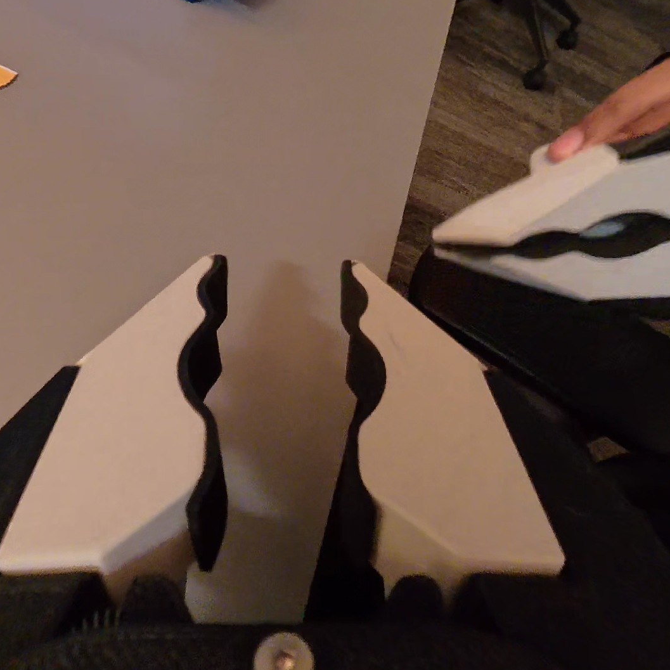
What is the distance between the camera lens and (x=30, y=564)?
0.06m

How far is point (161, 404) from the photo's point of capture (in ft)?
0.28

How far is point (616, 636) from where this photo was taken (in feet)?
0.20

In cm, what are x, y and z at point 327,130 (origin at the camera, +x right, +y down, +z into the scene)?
(-0.7, -11.0, 26.7)

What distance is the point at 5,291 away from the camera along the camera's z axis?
0.558ft

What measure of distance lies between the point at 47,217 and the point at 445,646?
0.651 ft

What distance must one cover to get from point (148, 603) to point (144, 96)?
0.778 feet

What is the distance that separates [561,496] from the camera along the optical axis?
2.97 inches

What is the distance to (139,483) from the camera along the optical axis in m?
0.07

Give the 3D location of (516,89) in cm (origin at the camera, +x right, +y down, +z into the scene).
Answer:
(58.3, -82.8, 173.4)

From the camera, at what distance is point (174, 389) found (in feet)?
0.29

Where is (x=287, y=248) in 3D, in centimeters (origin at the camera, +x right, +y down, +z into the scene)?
(-2.4, -3.9, 22.4)

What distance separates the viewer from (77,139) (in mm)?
207

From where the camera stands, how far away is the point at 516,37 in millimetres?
1894

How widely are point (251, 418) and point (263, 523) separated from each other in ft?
0.12
